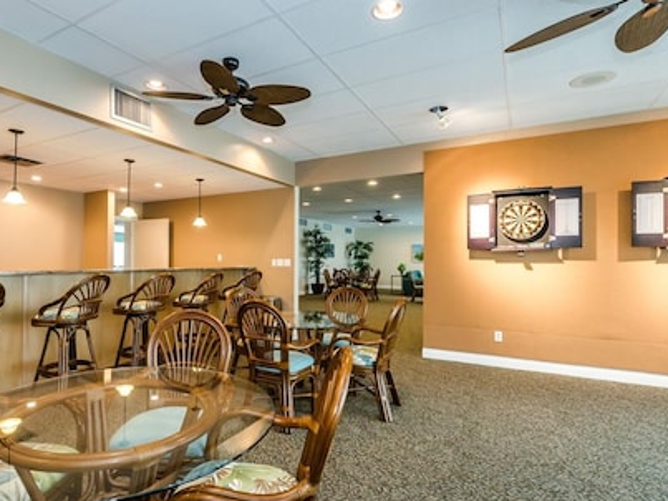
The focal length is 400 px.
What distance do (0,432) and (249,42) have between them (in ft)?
8.67

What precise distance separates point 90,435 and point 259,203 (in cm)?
550

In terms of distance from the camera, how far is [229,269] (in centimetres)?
595

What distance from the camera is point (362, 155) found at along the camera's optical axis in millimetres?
5790

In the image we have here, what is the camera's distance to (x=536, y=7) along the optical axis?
8.63ft

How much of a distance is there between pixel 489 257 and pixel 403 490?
3.38 metres

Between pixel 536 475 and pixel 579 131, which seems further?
pixel 579 131

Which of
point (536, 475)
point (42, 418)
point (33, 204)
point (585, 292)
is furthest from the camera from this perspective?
point (33, 204)

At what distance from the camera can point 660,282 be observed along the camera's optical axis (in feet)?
14.4

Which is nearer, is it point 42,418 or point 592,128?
point 42,418

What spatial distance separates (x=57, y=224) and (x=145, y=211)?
1.86 metres

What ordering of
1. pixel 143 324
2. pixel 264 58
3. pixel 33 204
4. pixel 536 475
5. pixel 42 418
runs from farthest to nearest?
1. pixel 33 204
2. pixel 143 324
3. pixel 264 58
4. pixel 536 475
5. pixel 42 418

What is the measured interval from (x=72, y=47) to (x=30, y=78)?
1.23ft

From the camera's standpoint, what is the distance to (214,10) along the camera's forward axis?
7.82 feet

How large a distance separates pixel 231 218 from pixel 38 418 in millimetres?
5642

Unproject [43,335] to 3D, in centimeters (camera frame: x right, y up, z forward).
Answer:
(-275, -81, 341)

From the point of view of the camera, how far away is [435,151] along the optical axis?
533 cm

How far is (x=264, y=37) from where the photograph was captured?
2.71m

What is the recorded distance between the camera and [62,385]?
6.18 ft

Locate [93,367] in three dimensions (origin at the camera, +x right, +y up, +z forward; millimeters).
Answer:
(-2353, -1140, 3576)

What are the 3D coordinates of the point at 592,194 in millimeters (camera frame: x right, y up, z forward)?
(2664, 576, 4656)

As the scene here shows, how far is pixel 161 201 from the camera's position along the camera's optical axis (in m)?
7.80

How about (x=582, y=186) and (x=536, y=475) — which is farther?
(x=582, y=186)
